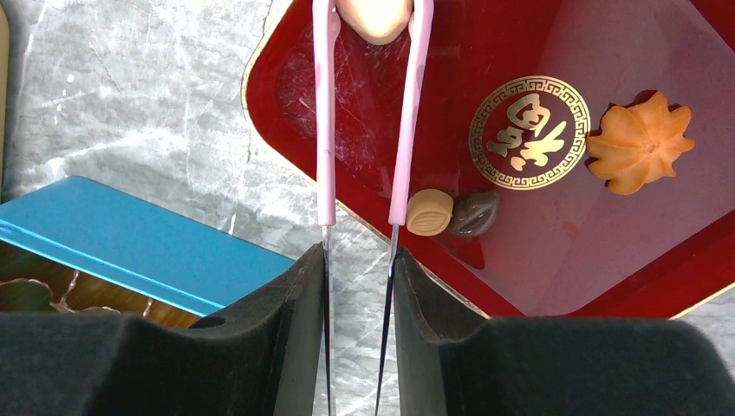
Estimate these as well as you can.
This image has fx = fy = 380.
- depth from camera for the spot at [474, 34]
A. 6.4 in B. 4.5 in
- A. 6.4 in
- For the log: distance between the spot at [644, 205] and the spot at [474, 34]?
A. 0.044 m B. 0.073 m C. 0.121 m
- C. 0.121 m
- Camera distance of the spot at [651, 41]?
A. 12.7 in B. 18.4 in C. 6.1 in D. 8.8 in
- C. 6.1 in
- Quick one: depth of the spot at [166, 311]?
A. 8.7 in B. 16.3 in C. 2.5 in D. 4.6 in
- A. 8.7 in
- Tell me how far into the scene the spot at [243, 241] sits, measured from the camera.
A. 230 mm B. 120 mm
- A. 230 mm
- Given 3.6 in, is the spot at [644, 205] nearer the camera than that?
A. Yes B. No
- B. No
